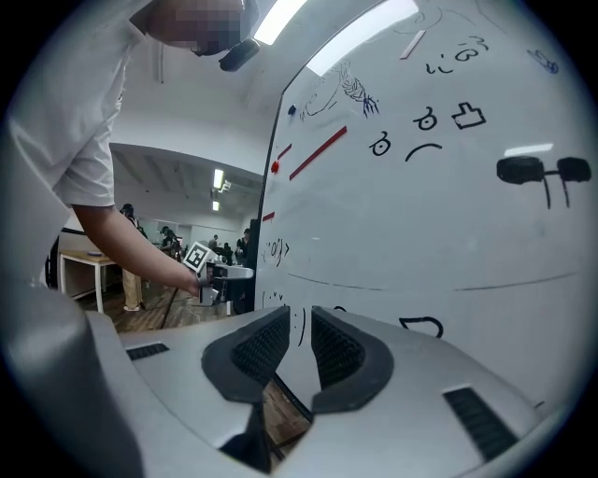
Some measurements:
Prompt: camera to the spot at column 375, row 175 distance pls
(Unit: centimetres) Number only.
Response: 11.2

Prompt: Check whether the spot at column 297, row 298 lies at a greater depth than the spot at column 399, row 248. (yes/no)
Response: yes

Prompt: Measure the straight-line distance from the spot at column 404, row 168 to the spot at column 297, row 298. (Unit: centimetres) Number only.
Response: 18.4

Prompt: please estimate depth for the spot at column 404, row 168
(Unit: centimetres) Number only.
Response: 9.0

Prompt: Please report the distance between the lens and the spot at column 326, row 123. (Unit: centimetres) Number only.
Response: 17.8

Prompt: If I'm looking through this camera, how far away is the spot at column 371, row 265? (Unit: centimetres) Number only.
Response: 10.6

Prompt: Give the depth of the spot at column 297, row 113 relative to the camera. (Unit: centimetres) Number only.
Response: 27.1

